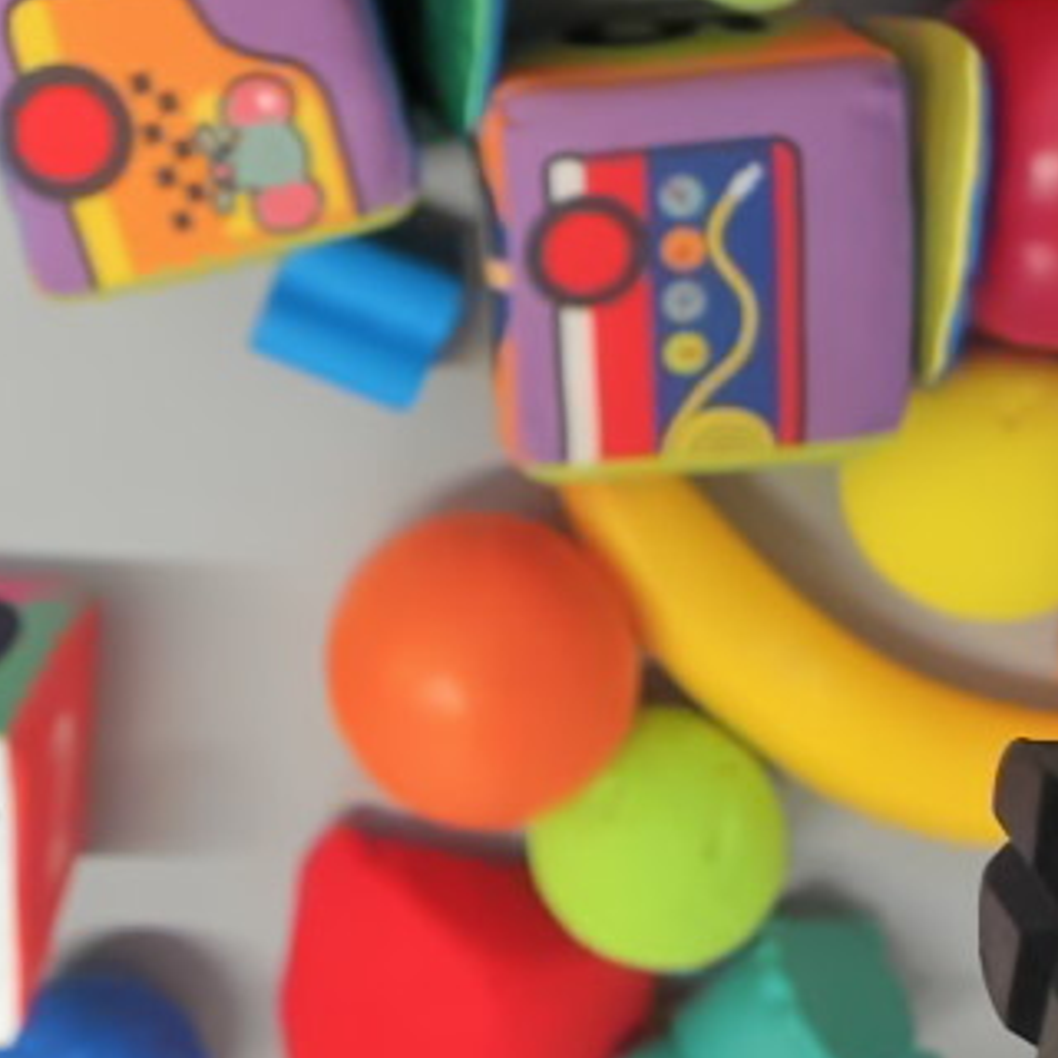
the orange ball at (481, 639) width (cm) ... 6.9
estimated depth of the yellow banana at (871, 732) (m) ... 0.397
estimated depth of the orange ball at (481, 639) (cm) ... 36.3
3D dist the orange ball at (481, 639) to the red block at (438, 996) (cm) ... 10.5
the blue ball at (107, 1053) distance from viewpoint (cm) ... 41.8
